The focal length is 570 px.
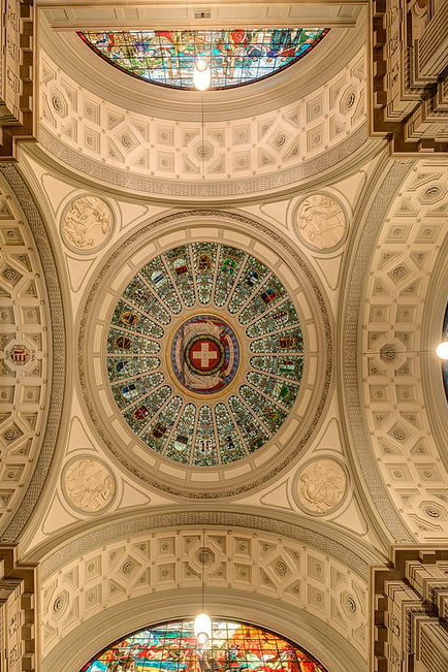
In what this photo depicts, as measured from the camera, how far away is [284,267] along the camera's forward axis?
735 inches

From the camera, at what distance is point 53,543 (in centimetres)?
1612

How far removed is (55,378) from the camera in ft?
58.2

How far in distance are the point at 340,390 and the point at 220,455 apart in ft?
14.8

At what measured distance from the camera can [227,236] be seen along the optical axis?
1879 centimetres

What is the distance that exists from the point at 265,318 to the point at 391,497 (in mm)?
6836

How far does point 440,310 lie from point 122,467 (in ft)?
36.9

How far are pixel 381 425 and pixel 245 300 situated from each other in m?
5.99

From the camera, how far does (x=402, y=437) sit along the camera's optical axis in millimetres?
18240

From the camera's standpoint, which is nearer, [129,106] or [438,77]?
[438,77]

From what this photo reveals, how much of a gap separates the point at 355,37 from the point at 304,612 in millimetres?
17148

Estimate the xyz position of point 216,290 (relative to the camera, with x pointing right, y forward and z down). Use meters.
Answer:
(-0.28, 19.43, -1.53)

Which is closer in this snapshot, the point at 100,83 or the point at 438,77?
the point at 438,77

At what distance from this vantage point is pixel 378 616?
14235mm

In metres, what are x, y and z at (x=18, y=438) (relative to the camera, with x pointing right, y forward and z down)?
(-6.44, 17.49, 3.20)

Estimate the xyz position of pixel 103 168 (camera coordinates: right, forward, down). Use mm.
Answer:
(-3666, 17376, -5066)

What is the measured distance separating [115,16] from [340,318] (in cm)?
1046

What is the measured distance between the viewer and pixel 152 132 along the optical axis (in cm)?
1824

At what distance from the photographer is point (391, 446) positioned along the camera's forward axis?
18.0 m

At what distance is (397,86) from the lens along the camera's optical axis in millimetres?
12206
